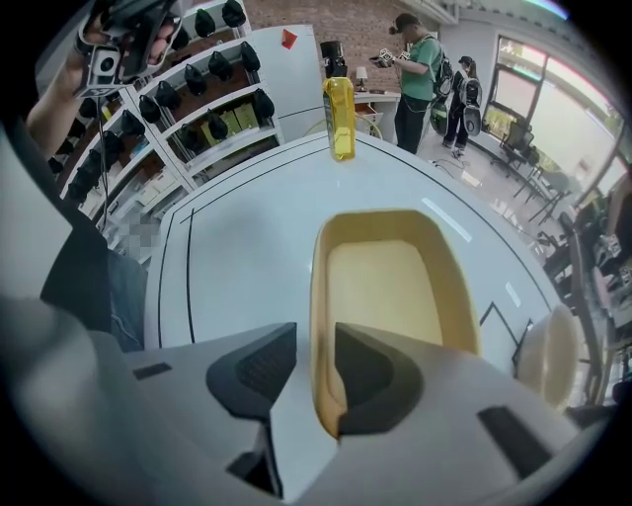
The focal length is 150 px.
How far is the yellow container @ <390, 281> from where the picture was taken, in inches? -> It's about 5 in away.
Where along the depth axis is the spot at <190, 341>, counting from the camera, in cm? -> I'd say 13 cm.
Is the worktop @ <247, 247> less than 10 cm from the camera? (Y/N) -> N
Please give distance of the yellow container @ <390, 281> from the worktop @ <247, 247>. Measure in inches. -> Around 7 in, point to point.
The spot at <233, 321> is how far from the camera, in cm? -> About 14 cm from the camera.
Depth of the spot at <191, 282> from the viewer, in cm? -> 18 cm.
